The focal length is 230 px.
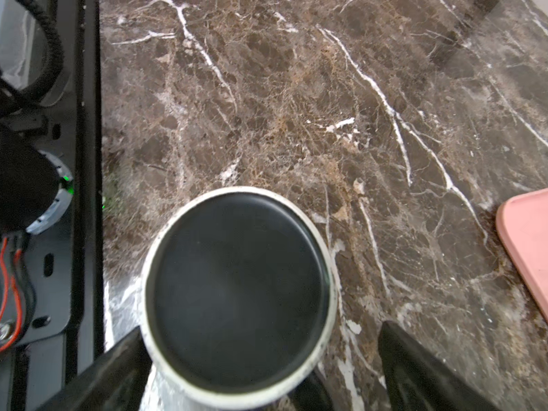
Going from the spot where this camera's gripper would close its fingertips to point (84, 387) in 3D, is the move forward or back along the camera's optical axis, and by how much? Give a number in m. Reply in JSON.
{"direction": "back", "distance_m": 0.034}

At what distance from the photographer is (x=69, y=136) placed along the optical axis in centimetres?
19.1

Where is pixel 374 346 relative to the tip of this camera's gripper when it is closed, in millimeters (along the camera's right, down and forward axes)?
(82, 52, 87)

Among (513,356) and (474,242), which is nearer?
(513,356)

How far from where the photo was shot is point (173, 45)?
0.262 m

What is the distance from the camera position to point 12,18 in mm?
239

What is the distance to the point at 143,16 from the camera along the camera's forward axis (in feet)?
0.894

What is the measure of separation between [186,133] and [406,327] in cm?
25.3

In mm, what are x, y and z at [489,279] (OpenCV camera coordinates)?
(195, 63, 217)

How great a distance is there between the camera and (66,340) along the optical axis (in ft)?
0.499

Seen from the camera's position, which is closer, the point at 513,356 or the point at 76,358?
the point at 76,358

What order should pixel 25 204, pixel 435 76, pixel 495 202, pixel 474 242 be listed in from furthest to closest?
pixel 435 76 > pixel 495 202 > pixel 474 242 > pixel 25 204

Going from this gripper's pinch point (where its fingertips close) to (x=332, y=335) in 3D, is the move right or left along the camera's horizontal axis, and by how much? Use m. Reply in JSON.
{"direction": "right", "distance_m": 0.049}

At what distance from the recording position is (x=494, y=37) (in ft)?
1.201

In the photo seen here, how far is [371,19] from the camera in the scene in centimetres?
33.7

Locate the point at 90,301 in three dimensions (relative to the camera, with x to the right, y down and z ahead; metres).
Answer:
(-0.133, 0.065, 0.162)

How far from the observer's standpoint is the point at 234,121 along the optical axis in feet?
0.779

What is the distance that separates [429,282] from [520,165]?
19.4cm

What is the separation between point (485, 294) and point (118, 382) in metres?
0.276

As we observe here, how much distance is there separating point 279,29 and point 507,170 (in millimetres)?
314

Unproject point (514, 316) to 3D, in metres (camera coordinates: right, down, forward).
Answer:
(0.208, 0.090, 0.208)

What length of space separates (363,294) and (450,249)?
0.328ft

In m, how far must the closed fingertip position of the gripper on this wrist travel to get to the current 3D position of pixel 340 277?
0.118

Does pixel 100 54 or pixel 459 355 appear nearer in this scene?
pixel 459 355

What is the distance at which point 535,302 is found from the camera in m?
0.216

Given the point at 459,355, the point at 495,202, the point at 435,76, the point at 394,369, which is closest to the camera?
the point at 394,369

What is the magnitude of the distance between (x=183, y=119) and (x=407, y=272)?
250 millimetres
